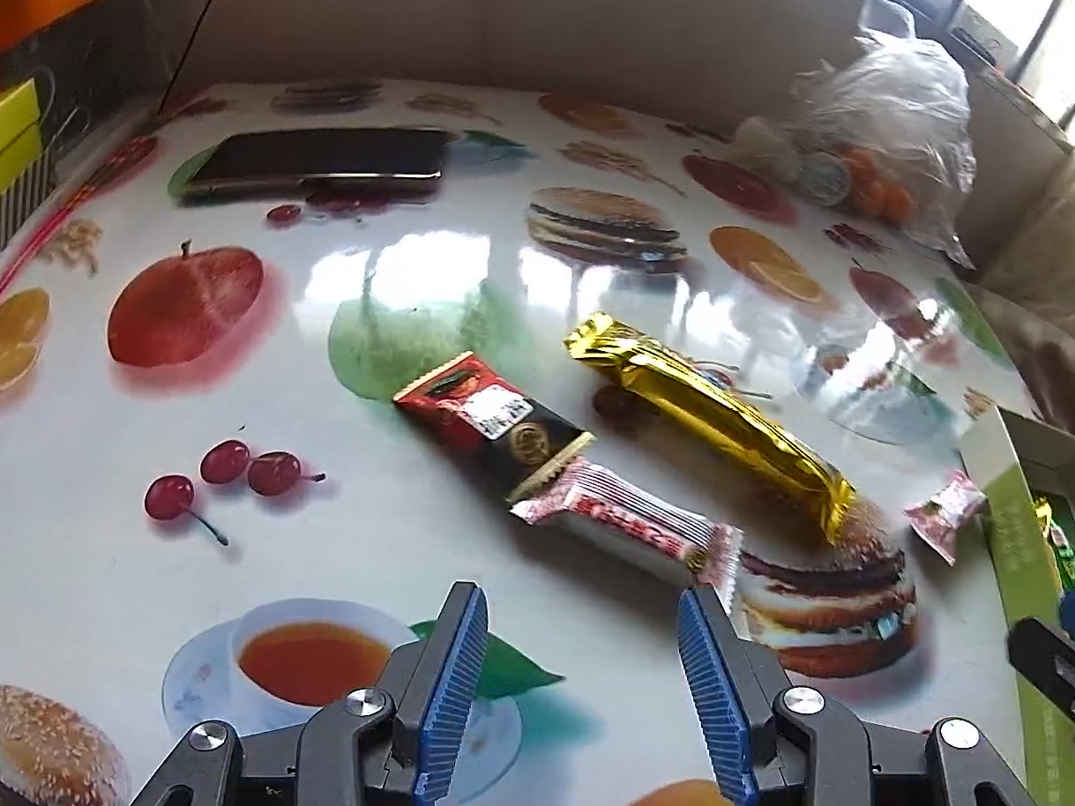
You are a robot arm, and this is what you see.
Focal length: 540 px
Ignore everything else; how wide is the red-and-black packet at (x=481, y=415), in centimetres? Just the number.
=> 2.9
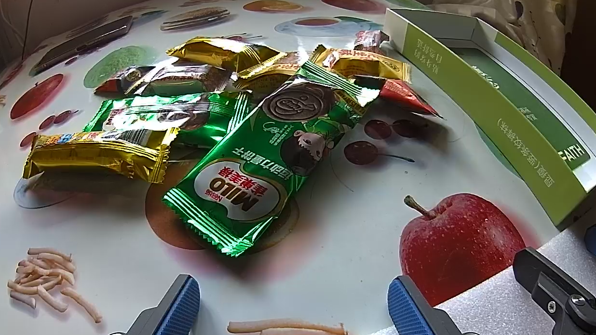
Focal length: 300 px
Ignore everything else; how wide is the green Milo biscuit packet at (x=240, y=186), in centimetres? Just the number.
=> 4.5
